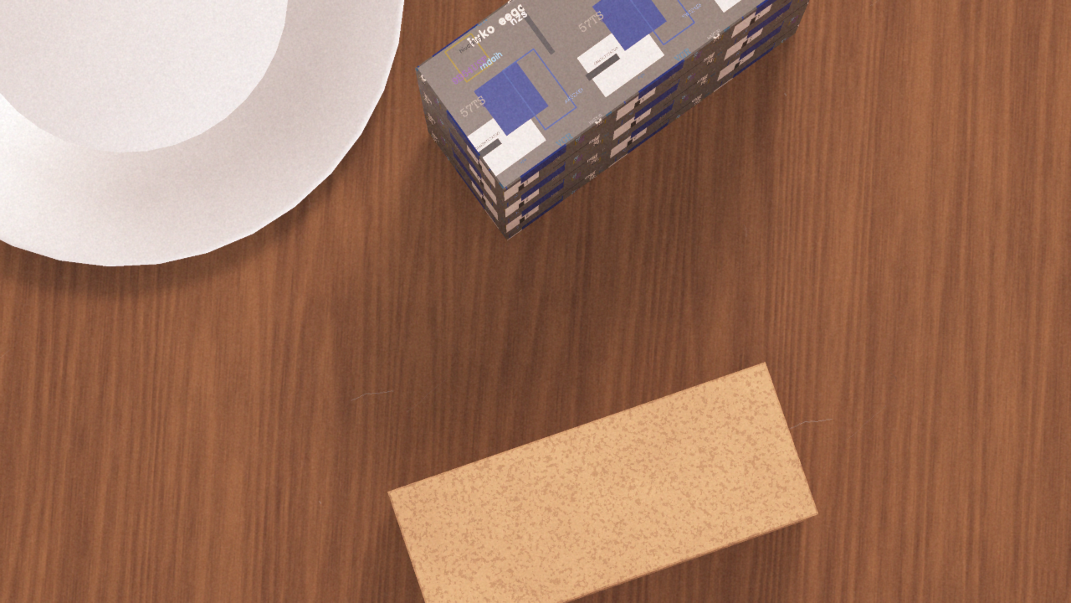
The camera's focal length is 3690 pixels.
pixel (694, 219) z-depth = 1.77 metres
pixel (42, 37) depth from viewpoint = 1.77 metres
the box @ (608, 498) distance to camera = 1.66 metres
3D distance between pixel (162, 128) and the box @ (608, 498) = 0.29 metres
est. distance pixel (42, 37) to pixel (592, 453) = 0.35 metres
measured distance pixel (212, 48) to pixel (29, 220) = 0.12 metres
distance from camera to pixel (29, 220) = 1.75 metres
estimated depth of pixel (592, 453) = 1.66 metres
